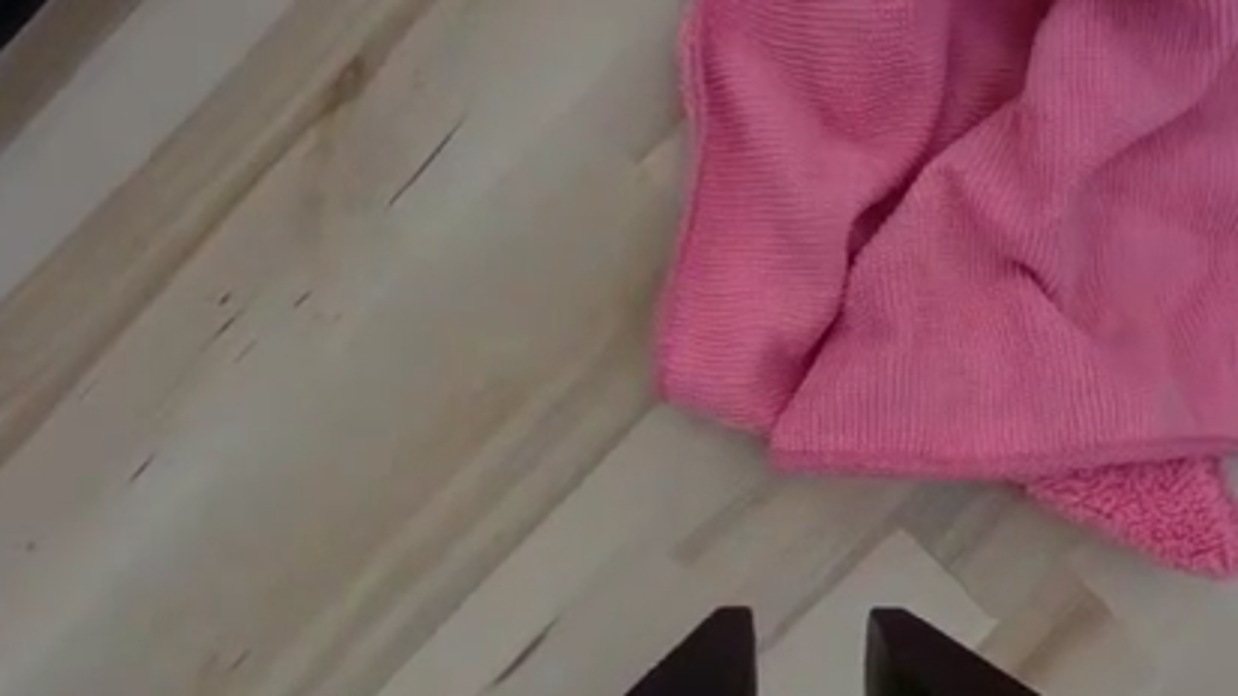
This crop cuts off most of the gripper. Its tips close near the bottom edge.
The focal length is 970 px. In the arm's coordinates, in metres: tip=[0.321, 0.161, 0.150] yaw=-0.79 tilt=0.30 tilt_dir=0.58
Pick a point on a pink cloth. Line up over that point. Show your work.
Pink cloth: at (1056, 217)
Going straight down, the gripper lands at: (734, 533)
Error right in the picture ≈ 0.076 m
Error up in the picture ≈ 0.080 m
Picture right, in the arm's axes = (cos(yaw), sin(yaw)) = (cos(-0.79), sin(-0.79)) = (0.704, -0.710)
Picture up, in the arm's axes = (-sin(yaw), cos(yaw)) = (0.710, 0.704)
Move = error right × picture right + error up × picture up = 0.076 × (0.704, -0.710) + 0.080 × (0.710, 0.704) = (0.110, 0.002) m
New position = tip + move = (0.321, 0.161) + (0.110, 0.002) = (0.431, 0.163) m
Length of the move = √(0.110² + 0.002²) = 0.110 m
Already lined up (within 0.02 m)? 0.110 ≥ 0.02, so no
